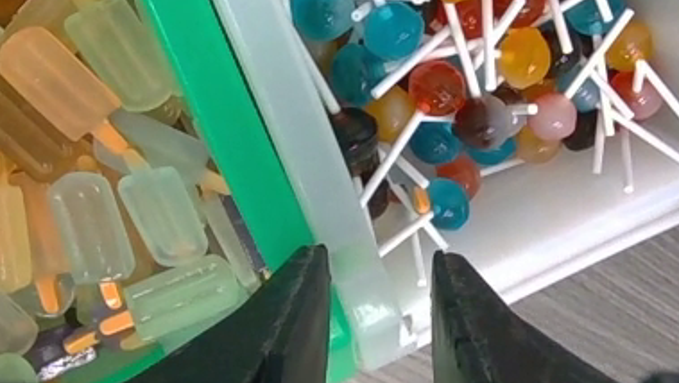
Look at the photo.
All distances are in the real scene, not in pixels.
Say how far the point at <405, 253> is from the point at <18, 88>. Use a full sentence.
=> In the real scene, the point at <405, 253> and the point at <18, 88> are separated by 10 centimeters, point to point.
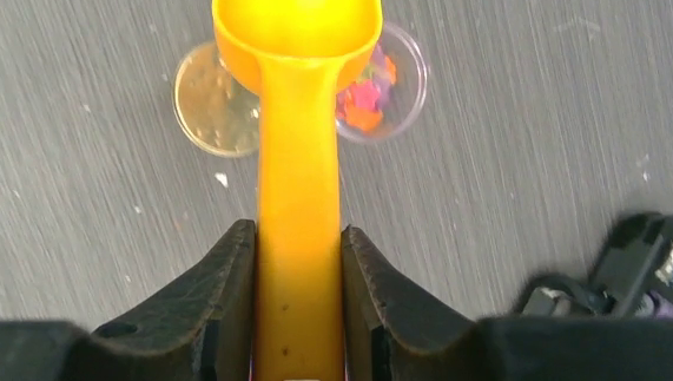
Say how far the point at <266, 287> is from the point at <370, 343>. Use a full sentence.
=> In the real scene, the point at <266, 287> and the point at <370, 343> are separated by 5 centimeters, point to point.
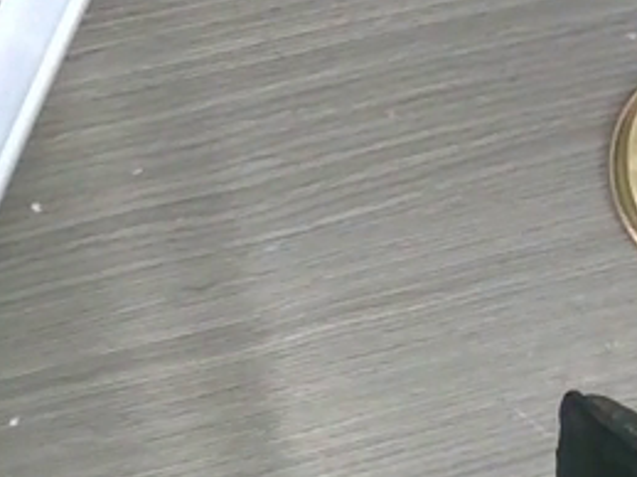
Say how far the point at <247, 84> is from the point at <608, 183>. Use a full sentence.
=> In the real scene, the point at <247, 84> and the point at <608, 183> are separated by 14 centimeters, point to point.
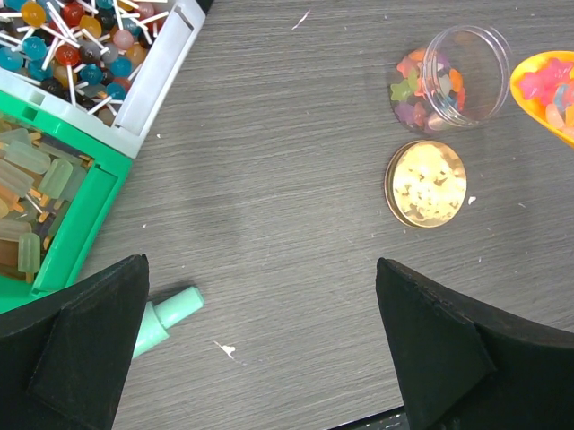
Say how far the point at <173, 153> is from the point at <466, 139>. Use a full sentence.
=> In the real scene, the point at <173, 153> and the point at <466, 139> are separated by 29 centimeters, point to point.
